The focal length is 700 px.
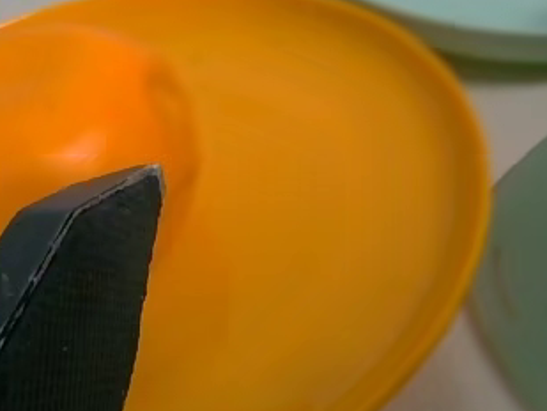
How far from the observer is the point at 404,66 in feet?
0.717

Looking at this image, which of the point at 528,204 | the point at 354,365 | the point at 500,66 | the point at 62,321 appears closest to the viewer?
the point at 62,321

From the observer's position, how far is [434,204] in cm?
18.5

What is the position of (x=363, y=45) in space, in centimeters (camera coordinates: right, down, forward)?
(3.1, -5.4, 23.2)

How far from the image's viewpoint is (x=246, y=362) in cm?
16.5

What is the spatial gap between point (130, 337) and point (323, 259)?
0.098 meters

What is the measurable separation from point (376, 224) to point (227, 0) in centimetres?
11.7

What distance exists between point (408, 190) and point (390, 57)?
0.053 metres

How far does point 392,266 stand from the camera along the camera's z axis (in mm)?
176

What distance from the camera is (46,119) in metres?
0.159

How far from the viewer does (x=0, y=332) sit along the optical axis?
65mm

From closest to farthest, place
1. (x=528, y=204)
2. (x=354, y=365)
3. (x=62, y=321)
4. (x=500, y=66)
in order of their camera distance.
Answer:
(x=62, y=321) → (x=354, y=365) → (x=528, y=204) → (x=500, y=66)

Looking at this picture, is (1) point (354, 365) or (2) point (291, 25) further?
(2) point (291, 25)

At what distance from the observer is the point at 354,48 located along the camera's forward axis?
0.770ft

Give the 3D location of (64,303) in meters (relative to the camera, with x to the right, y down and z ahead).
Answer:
(-0.021, 0.010, 0.074)

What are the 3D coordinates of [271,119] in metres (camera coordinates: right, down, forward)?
(0.000, -0.028, 0.226)

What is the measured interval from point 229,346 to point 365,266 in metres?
0.039

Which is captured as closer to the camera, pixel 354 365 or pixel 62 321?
pixel 62 321

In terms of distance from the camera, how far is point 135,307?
9.3 centimetres

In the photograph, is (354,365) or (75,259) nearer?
(75,259)

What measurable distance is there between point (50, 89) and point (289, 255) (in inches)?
2.83

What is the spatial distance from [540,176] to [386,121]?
0.049 m

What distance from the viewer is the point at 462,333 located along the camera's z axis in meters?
0.167
